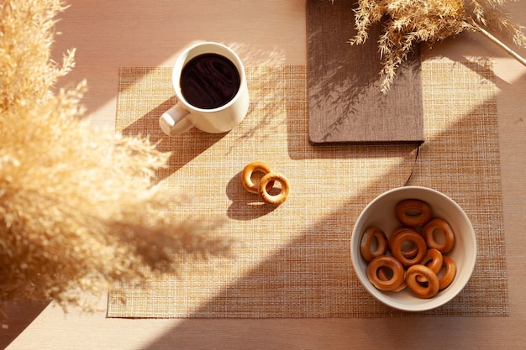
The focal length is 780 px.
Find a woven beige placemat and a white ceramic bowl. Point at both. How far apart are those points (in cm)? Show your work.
Woven beige placemat: at (316, 200), depth ≈ 90.1 cm
White ceramic bowl: at (389, 223), depth ≈ 87.5 cm
Offset in the image plane ≈ 8.4 cm
Depth offset = 90.1 - 87.5 = 2.6 cm
Distance = √(offset in the image plane² + depth offset²) = √(8.4² + 2.6²) = 8.8 cm
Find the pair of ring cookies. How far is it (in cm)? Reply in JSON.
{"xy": [265, 183], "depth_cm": 88.5}
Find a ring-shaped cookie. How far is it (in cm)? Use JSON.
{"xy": [415, 242], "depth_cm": 86.0}
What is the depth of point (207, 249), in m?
0.747
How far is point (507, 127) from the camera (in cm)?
91.4
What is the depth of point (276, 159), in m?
0.909
